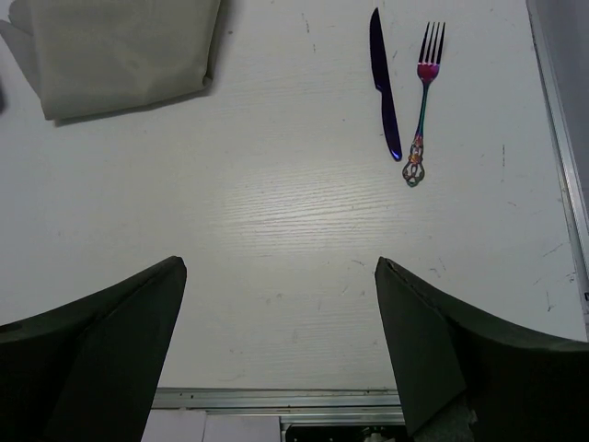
Measured sideways from the fingers, the position of the iridescent fork at (428,71) is 17 centimeters to the right.
The gap from the gripper tips to the dark blue knife at (384,81) is around 38 centimeters.
In this image, the depth of the iridescent fork at (428,71) is roughly 45 centimeters.
